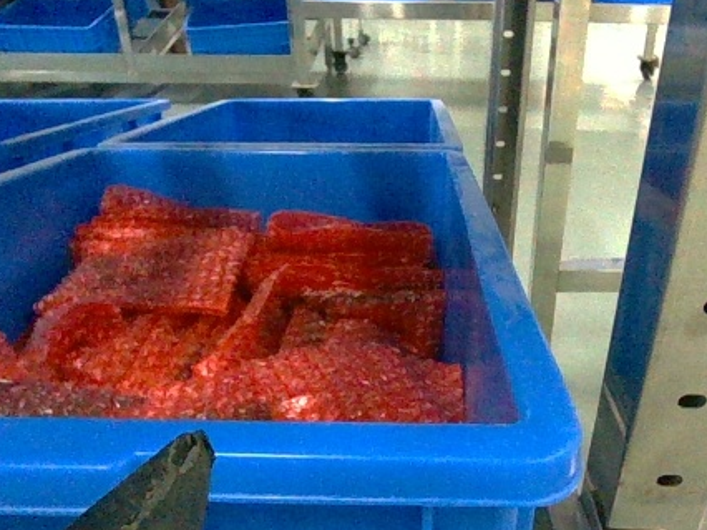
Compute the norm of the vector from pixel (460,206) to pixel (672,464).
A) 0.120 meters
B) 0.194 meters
B
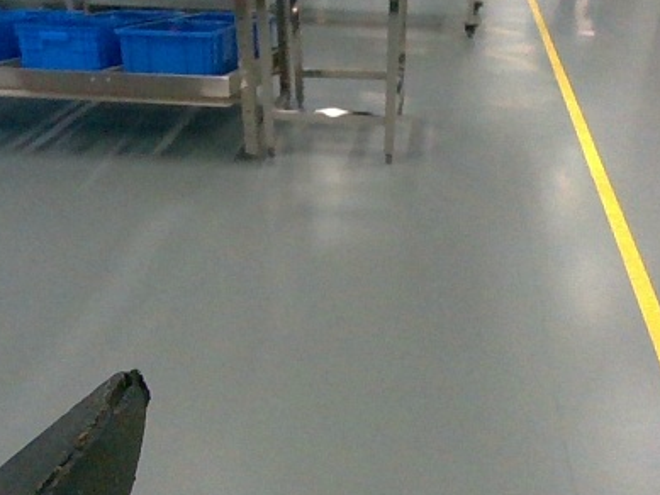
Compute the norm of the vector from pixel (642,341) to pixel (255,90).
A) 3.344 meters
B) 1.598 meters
B
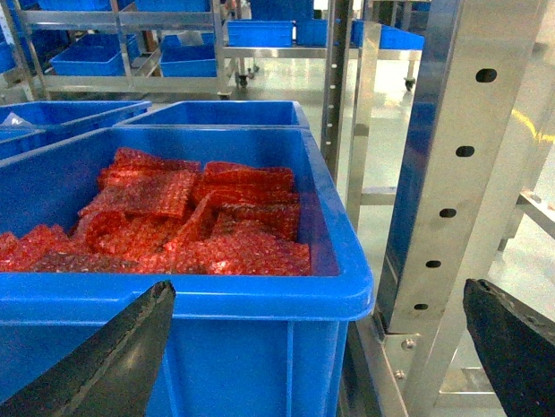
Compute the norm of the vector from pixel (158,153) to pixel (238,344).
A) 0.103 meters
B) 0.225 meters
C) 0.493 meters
C
